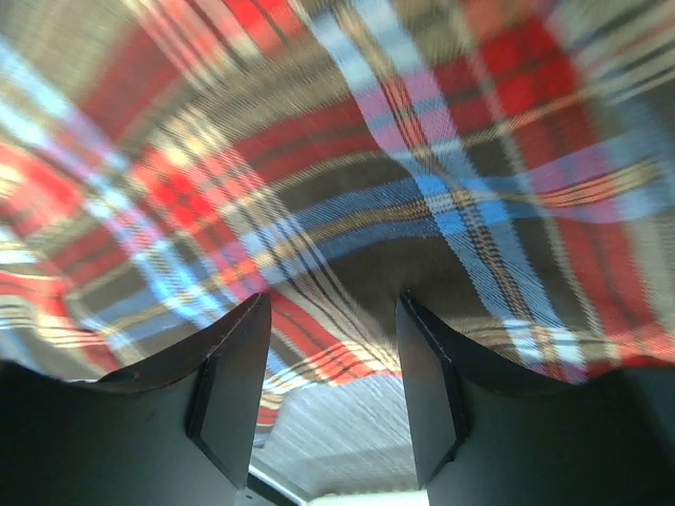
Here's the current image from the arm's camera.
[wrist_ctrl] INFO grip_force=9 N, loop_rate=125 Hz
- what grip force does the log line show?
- The log shows a grip force of 9 N.
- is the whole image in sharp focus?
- No, parts of it are blurry, especially the fabric towards the left and right edges.
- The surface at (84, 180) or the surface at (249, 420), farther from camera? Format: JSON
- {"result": "surface at (84, 180)"}
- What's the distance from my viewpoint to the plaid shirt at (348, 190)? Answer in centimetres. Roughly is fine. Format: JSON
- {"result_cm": 13}
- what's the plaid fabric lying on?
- It's lying on a light grey surface.
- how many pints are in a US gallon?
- 8 US pints
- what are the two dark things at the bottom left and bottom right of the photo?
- They're the black fingers of the gripper.
